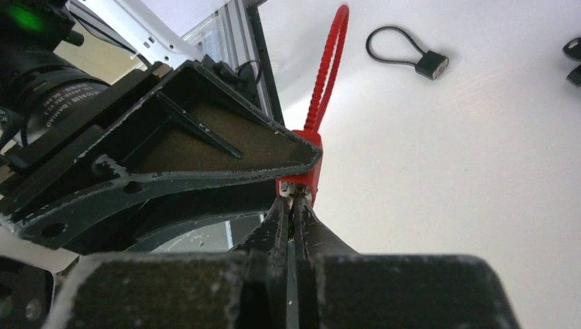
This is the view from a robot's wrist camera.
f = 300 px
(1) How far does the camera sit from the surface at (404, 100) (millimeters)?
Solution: 436 mm
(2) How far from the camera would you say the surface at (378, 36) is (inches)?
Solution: 19.1 in
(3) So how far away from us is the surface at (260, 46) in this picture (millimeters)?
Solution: 620 mm
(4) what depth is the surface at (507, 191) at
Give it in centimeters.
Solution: 34.6 cm
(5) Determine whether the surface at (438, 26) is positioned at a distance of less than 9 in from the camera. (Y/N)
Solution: N
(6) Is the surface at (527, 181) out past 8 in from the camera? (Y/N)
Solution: Y
